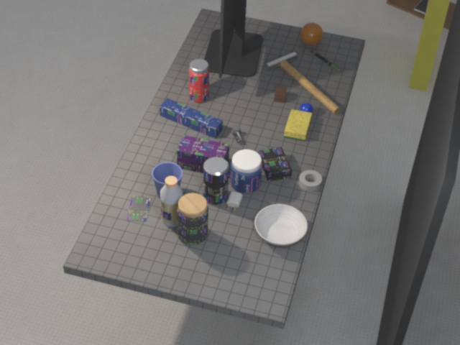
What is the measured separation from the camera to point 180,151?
7.506 ft

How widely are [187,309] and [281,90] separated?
843 millimetres

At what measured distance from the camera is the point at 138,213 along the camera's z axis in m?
2.215

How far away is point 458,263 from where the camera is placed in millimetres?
3047

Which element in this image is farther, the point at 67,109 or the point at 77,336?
the point at 67,109

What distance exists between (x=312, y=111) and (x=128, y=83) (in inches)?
54.98

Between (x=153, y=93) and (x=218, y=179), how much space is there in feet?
5.089

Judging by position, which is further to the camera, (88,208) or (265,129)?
(88,208)

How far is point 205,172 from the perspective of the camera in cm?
217.3

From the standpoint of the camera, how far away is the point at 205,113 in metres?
2.440

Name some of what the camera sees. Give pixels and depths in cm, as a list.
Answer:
- bottle (169,201): 211.9 cm
- block (280,95): 252.4 cm

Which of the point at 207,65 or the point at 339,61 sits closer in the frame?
the point at 207,65

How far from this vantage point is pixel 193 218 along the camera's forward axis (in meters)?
2.074

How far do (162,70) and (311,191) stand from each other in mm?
1639

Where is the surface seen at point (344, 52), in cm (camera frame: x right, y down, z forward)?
(37.0, -38.6, 272.6)

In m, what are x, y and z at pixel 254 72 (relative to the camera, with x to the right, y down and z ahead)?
(0.075, -0.309, 2.624)

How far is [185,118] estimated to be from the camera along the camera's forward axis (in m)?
2.436

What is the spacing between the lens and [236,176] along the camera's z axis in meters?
2.237
